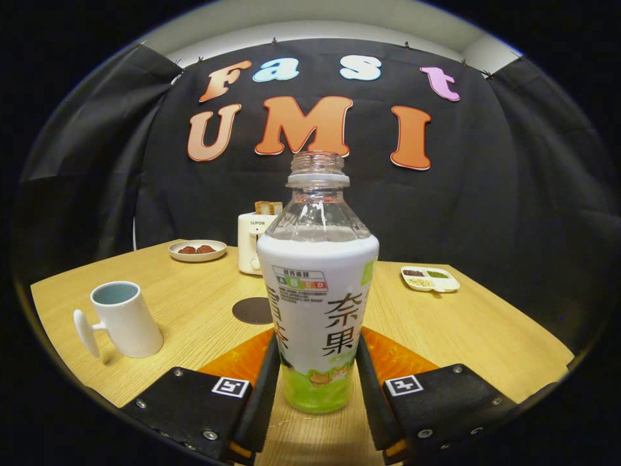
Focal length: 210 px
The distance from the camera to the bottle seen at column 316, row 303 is 0.08 m.
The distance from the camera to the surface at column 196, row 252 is 0.62 m.
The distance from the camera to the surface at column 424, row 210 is 0.64 m.
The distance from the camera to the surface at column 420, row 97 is 0.58 m.
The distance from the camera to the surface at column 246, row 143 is 0.73 m.
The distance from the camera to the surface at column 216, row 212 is 0.79 m.
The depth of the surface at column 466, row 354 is 0.19 m.
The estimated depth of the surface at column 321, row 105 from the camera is 0.65 m.
